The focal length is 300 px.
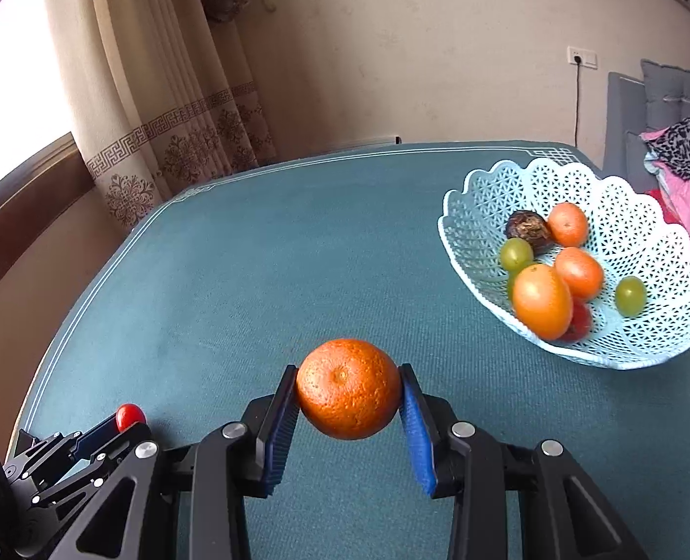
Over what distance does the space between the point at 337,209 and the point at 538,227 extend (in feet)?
0.713

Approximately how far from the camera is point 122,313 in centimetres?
29.5

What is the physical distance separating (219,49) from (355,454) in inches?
57.43

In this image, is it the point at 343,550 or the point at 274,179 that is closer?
the point at 343,550

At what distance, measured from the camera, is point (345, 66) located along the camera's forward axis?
1091 millimetres

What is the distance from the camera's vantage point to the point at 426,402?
9.1 cm

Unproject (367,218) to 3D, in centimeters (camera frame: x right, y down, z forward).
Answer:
(2.4, -6.5, 31.7)

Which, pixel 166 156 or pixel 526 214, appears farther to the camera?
pixel 166 156

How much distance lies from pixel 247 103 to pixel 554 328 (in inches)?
55.91

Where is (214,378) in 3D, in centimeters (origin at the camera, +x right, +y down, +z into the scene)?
(-10.0, 7.4, 20.7)

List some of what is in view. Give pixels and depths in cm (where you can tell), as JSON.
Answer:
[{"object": "pale blue lattice basket", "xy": [645, 227]}, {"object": "dark wrinkled fruit", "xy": [529, 230], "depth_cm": 20.6}, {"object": "big orange", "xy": [348, 389], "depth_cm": 9.9}]

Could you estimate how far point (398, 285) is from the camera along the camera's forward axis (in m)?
0.236

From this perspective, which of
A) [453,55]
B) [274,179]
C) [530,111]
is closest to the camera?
[274,179]

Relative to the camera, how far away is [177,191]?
0.733 m

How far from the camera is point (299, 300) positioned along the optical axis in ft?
0.816

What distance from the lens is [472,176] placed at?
226 mm

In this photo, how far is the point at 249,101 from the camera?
114.6 cm

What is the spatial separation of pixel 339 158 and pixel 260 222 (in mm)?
202
